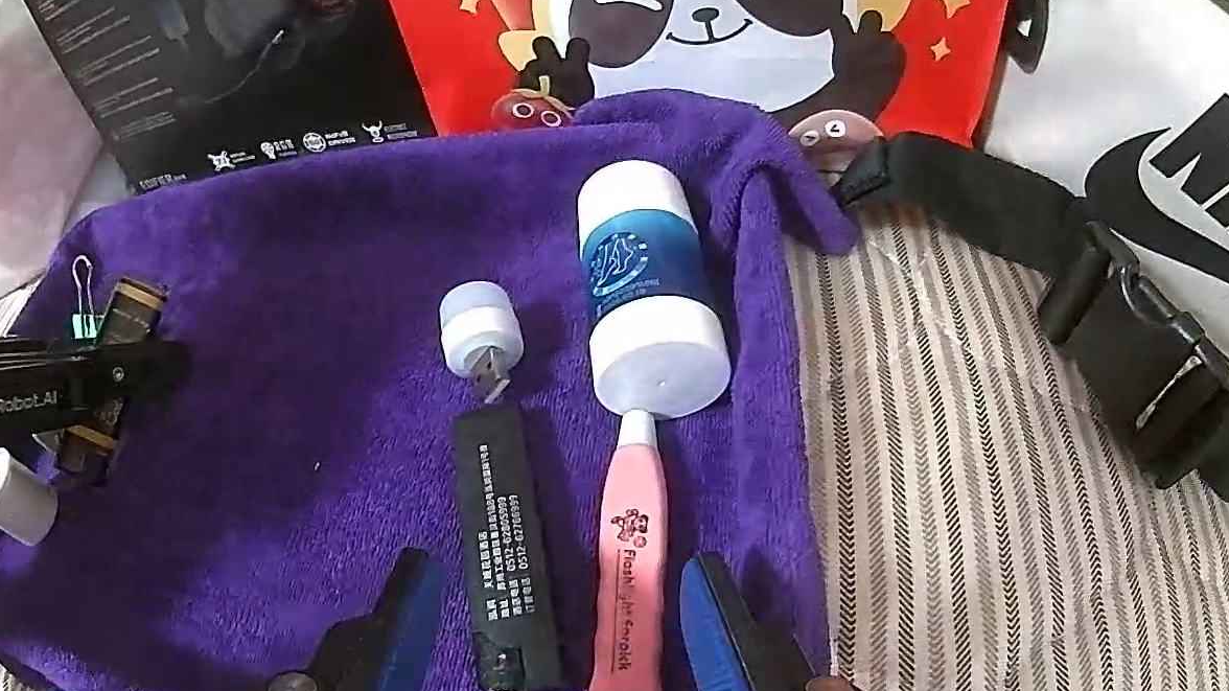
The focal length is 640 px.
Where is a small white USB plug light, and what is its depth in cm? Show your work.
Pixel: (481, 337)
Endpoints: (441, 345), (519, 327)
Span in pixels = sqrt((519 - 441)**2 + (345 - 327)**2) = 80 px
Real span ~ 2.3 cm
Depth = focal length * real span / span in pixels = 640 * 2.3 / 80 = 18.4 cm
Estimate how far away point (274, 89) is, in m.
0.252
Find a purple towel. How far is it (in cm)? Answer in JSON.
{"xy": [298, 530], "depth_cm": 17.7}
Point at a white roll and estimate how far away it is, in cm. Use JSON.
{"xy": [10, 493], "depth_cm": 17.6}
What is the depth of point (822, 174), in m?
0.220
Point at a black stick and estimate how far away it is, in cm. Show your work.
Pixel: (509, 561)
Endpoints: (464, 559), (544, 546)
Span in pixels = sqrt((544 - 464)**2 + (559 - 546)**2) = 81 px
Real span ~ 2.0 cm
Depth = focal length * real span / span in pixels = 640 * 2.0 / 81 = 15.8 cm
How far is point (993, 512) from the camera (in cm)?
14.8
